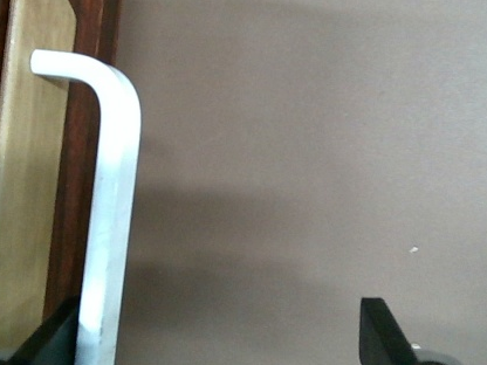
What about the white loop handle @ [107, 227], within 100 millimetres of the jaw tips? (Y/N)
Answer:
Y
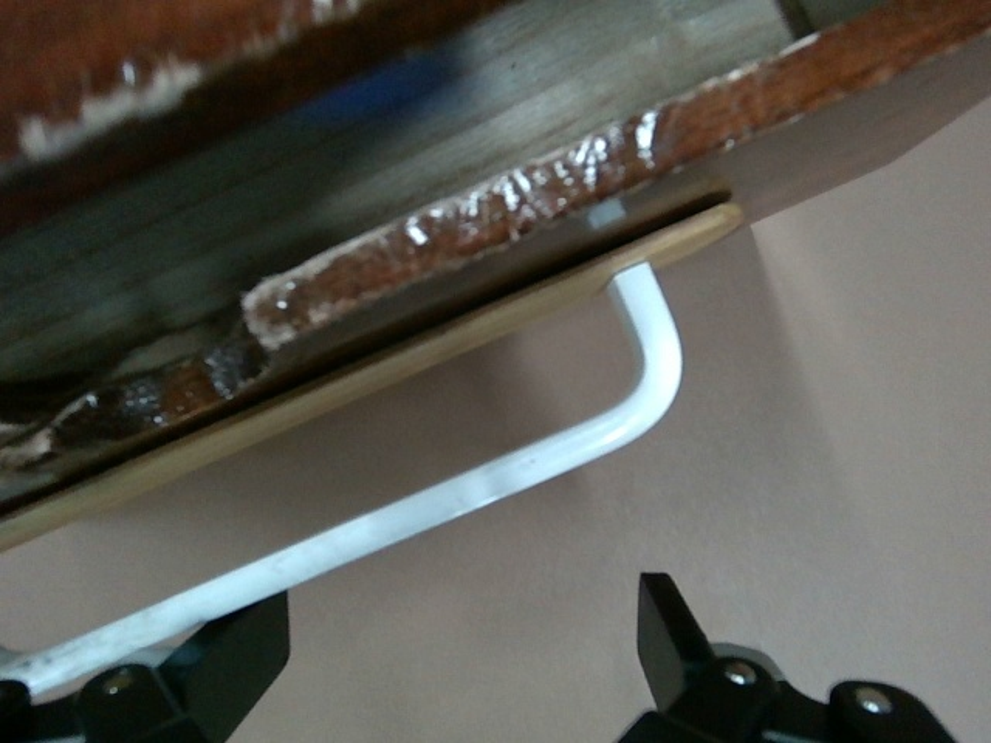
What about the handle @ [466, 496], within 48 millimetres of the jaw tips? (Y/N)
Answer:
N
